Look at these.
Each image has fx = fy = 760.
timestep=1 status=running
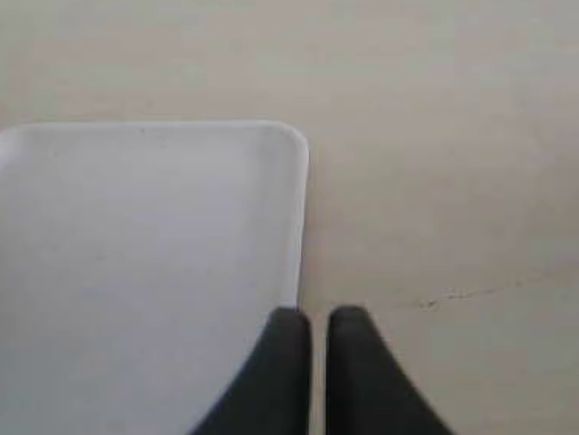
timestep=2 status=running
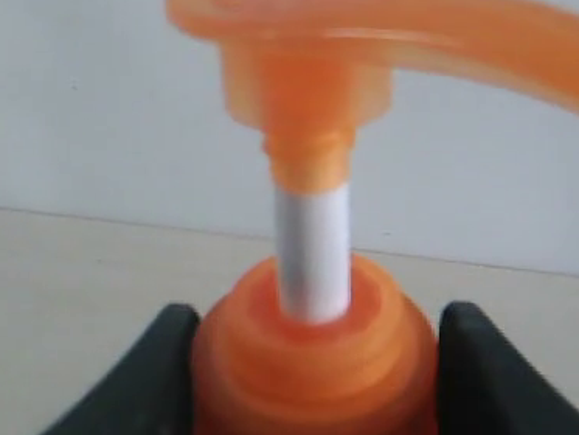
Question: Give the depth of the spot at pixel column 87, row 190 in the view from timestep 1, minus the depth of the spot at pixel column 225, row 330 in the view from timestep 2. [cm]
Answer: 32.3 cm.

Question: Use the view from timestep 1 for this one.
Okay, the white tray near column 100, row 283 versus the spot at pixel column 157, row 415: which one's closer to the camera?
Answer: The spot at pixel column 157, row 415.

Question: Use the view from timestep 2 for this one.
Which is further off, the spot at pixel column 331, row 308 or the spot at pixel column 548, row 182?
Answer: The spot at pixel column 548, row 182.

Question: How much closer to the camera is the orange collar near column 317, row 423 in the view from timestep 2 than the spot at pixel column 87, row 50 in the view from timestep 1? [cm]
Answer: 45.2 cm.

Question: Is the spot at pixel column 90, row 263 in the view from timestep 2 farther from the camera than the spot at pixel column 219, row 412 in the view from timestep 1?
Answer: Yes.

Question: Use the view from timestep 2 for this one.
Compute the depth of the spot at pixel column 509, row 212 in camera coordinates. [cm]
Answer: Roughly 50.8 cm.

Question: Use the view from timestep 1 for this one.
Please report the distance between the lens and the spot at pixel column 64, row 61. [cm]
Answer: Roughly 53.6 cm.

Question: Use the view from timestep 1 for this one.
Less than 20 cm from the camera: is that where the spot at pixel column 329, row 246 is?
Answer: No.

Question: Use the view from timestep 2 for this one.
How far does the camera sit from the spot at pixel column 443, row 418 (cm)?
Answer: Roughly 10.7 cm.

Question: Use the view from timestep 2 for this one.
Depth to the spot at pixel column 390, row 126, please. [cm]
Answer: Roughly 49.6 cm.

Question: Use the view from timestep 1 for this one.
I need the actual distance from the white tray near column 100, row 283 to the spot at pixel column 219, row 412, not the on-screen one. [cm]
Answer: Roughly 29.5 cm.

